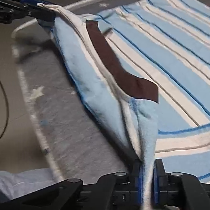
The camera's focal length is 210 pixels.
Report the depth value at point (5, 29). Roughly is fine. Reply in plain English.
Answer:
The camera is 207 cm from point (5, 29).
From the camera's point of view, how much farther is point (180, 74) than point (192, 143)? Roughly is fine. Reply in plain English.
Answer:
About 8 cm.
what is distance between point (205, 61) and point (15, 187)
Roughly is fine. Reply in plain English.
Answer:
About 37 cm apart.
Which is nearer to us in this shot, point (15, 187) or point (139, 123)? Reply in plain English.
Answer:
It looks like point (139, 123) is nearer.
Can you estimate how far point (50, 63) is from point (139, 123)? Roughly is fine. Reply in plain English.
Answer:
About 24 cm apart.
